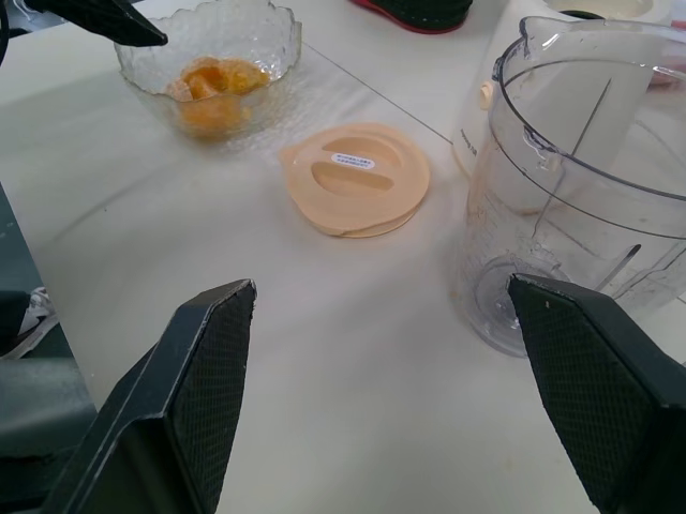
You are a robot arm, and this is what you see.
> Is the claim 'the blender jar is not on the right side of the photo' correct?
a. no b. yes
a
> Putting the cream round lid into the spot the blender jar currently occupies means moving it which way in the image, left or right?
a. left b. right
b
